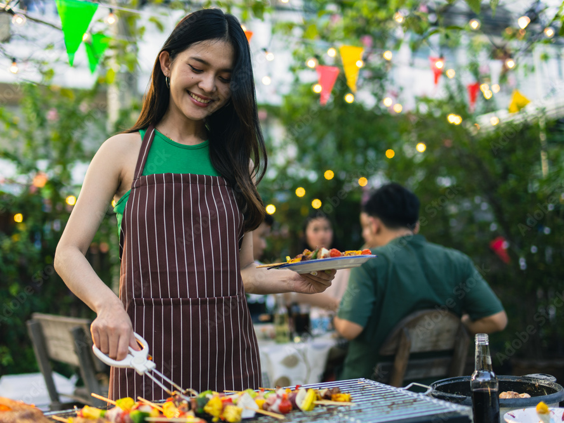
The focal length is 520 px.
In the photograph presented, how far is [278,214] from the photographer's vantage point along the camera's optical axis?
686cm

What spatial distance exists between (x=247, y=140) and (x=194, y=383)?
2.91ft

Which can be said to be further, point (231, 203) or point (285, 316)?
point (285, 316)

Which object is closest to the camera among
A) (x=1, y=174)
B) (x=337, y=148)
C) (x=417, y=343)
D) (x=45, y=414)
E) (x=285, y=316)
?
(x=45, y=414)

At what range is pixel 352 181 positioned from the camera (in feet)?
23.5

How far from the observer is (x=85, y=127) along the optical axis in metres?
6.49

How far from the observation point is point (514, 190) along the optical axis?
554 centimetres

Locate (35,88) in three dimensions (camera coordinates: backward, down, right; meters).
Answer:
(-6.06, -1.45, -2.90)

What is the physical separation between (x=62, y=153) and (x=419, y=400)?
5758 millimetres

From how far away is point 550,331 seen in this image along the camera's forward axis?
212 inches

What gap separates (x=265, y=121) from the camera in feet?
29.6

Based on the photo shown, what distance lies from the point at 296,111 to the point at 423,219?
2.36 m

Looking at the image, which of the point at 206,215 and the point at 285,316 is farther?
the point at 285,316

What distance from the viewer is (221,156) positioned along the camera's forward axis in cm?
190

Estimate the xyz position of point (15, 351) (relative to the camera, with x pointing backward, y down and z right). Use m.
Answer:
(-5.08, 1.38, -2.63)

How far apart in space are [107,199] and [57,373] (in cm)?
415

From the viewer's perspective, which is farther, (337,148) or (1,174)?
(337,148)

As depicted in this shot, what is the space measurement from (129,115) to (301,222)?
102 inches

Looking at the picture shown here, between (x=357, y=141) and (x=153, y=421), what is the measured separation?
651 cm

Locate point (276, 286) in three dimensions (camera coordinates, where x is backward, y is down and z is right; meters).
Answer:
(-1.86, 0.27, -0.02)

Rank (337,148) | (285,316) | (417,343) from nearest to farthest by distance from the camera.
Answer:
1. (417,343)
2. (285,316)
3. (337,148)

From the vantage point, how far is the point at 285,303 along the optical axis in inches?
177

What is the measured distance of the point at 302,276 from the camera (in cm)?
184
